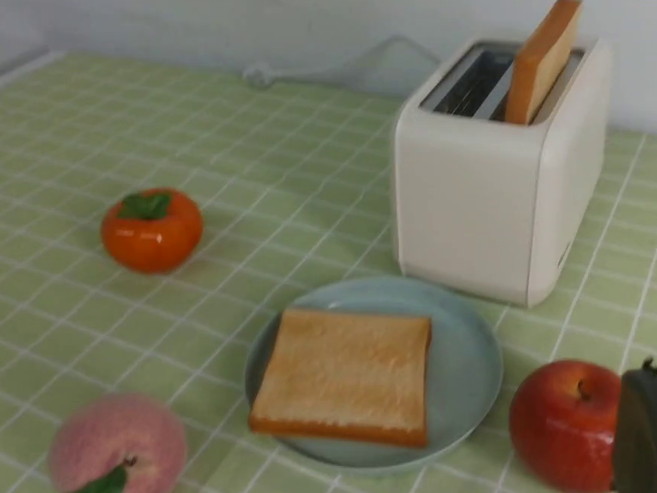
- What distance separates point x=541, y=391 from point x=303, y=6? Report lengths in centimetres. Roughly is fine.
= 70
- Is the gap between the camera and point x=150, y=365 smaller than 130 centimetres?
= Yes.
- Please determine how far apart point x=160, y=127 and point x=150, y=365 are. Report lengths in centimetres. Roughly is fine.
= 44
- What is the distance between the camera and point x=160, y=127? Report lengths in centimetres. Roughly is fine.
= 90
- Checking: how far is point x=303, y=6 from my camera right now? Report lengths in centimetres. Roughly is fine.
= 94
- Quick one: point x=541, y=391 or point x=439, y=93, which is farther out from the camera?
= point x=439, y=93
